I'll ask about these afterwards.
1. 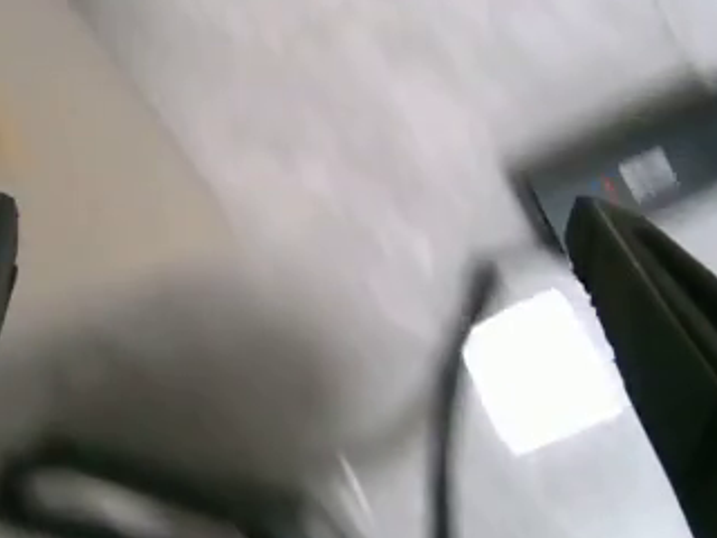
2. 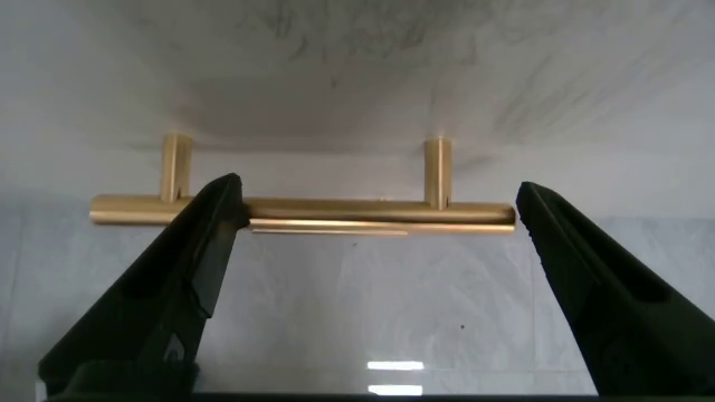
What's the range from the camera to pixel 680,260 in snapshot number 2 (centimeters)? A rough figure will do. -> 49
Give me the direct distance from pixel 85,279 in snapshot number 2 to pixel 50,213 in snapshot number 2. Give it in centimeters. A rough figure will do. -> 10
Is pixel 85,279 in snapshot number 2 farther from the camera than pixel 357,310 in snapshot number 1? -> no
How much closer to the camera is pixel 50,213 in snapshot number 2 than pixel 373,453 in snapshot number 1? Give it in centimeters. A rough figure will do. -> 23
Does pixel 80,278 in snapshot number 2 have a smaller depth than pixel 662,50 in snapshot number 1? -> yes
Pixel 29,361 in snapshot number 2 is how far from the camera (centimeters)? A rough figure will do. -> 48
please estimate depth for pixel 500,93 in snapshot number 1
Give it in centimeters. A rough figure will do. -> 67
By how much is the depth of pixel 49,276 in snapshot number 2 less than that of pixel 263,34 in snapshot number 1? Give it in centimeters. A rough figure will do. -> 18
